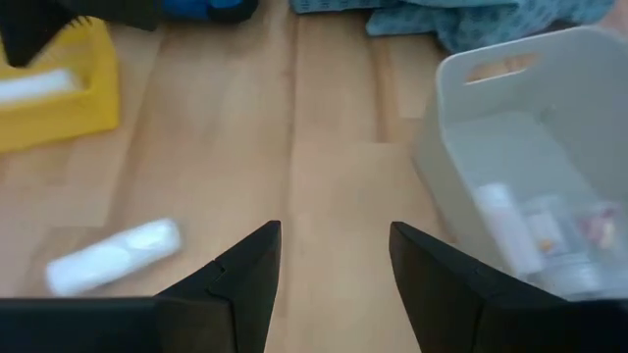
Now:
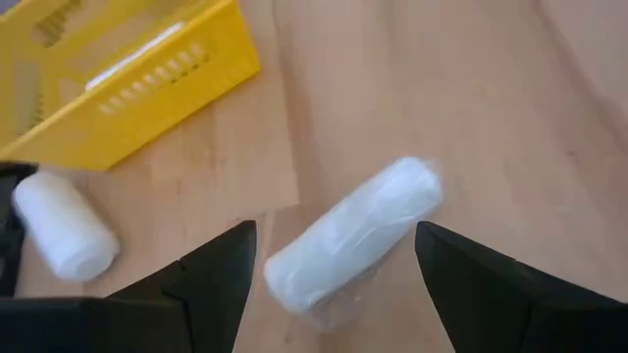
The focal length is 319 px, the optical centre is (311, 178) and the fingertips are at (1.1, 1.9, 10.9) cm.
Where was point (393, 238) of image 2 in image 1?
[137, 265]
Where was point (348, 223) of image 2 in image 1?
[110, 249]
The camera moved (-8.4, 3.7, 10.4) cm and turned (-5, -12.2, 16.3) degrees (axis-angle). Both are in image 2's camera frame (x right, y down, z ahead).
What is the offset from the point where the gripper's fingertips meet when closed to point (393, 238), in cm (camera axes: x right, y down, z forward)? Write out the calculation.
Match in image 1: (137, 265)
Lens distortion: small
Corrected for the turn = (137, 265) rotated by (5, 12.2, -16.3) degrees = (243, 262)
Disparity in x = 243 - 393 = -150 px
Pixels from centre = 243 - 311 = -68 px
Depth = (focal length · move right - pixels from centre · move ahead) / disparity = (319 · (-8.4) - (-68) · 10.4) / (-150) = (-2679.6 - (-707.2)) / (-150) = -1972.4 / (-150) = 13.1 cm
Right of the camera = (x - centre x) · depth / focal length = (393 - 311) · 13.1 / 319 = 3.4 cm
Down from the camera = (y - centre y) · depth / focal length = (238 - 178) · 13.1 / 319 = 2.5 cm
Offset = (right, down, depth) - fingertips = (3.4, 2.5, 13.1) - (1.1, 1.9, 10.9) = (2.3, 0.6, 2.2) cm
Would closing now pinch that exact spot? no
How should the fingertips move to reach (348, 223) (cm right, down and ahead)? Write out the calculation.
Match in image 1: (110, 249)
Lens distortion: small
Corrected for the turn = (110, 249) rotated by (5, 12.2, -16.3) degrees = (217, 254)
Disparity in x = 217 - 348 = -131 px
Pixels from centre = 217 - 311 = -94 px
Depth = (focal length · move right - pixels from centre · move ahead) / disparity = (319 · (-8.4) - (-94) · 10.4) / (-131) = (-2679.6 - (-977.6)) / (-131) = -1702 / (-131) = 13.0 cm
Right of the camera = (x - centre x) · depth / focal length = (348 - 311) · 13.0 / 319 = 1.5 cm
Down from the camera = (y - centre y) · depth / focal length = (223 - 178) · 13.0 / 319 = 1.8 cm
Offset = (right, down, depth) - fingertips = (1.5, 1.8, 13.0) - (1.1, 1.9, 10.9) = (0.4, -0.1, 2.1) cm
Would closing now pinch that exact spot? no
